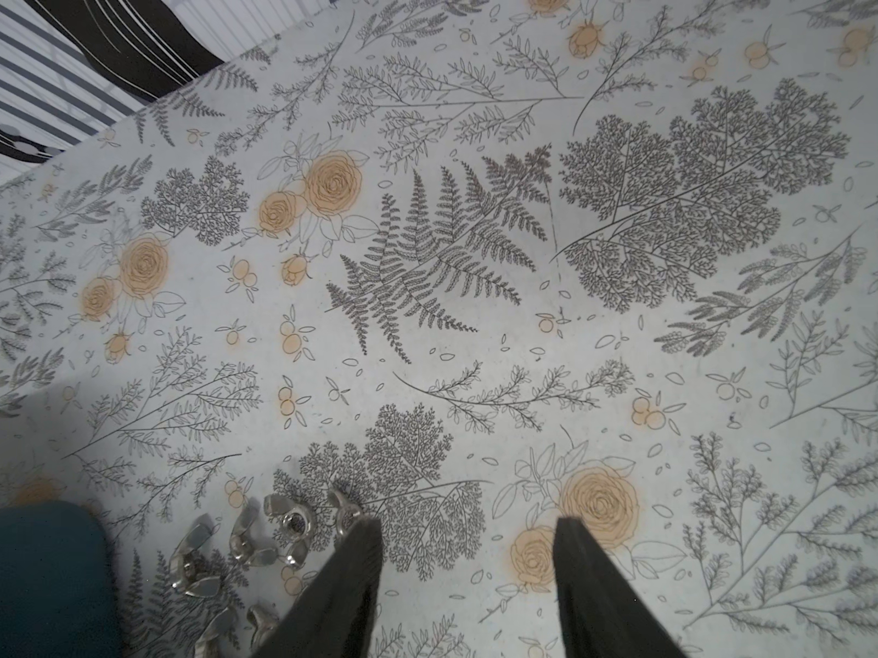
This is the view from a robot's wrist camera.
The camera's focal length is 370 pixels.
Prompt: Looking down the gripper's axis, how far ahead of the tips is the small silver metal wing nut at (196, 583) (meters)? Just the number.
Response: 0.066

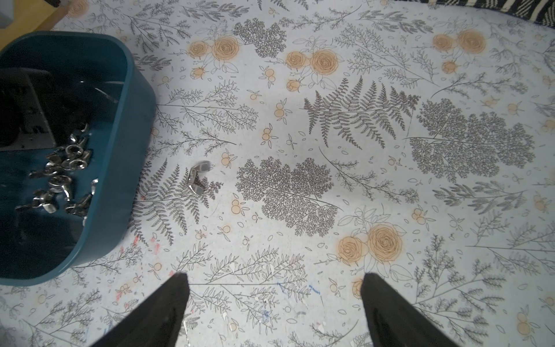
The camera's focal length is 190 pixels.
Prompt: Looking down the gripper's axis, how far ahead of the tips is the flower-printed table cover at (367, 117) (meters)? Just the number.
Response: 0.202

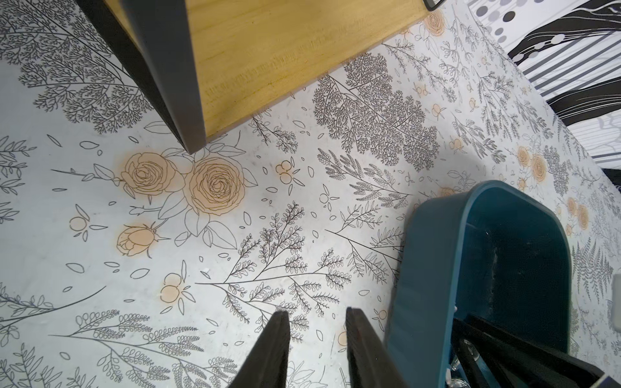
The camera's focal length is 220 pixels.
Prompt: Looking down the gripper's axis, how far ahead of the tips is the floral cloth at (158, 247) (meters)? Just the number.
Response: 0.047

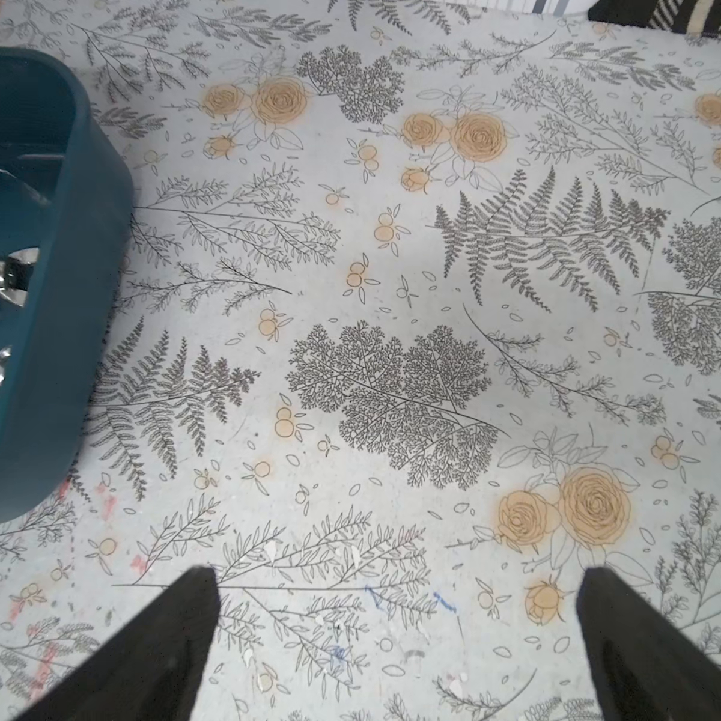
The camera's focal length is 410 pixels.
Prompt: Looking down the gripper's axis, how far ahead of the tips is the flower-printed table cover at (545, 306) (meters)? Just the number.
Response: 0.180

